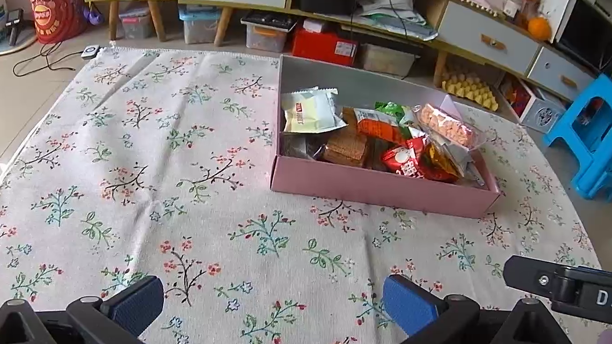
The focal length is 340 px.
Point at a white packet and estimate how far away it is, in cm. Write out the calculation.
Position in the image: (310, 112)
Edges: (284, 116), (336, 107)
Apparent size = √((336 − 284)² + (116 − 107)²) = 53 px
Physical size ≈ 5.1 cm
Depth = focal length × physical size ÷ apparent size = 340 × 5.1 ÷ 53 = 32.7 cm
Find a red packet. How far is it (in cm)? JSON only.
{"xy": [406, 162], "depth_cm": 30.4}
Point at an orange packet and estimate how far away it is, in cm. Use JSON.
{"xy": [381, 128], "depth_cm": 31.4}
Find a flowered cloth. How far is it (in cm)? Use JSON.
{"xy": [139, 171], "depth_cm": 31.8}
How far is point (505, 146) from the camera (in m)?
0.46
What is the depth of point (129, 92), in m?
0.40
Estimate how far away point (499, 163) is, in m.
0.42
